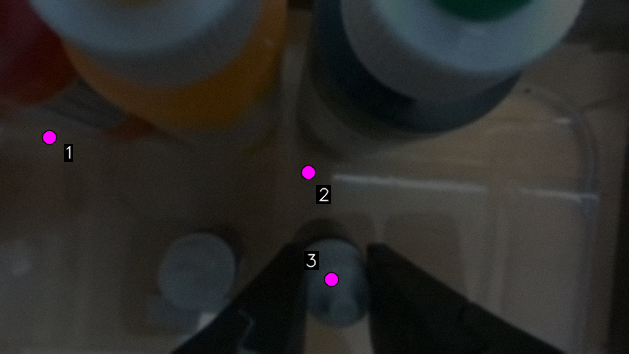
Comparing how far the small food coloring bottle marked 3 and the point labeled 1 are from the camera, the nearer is the small food coloring bottle marked 3.
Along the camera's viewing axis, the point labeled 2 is 15 cm out.
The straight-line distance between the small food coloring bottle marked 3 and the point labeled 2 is 6 cm.
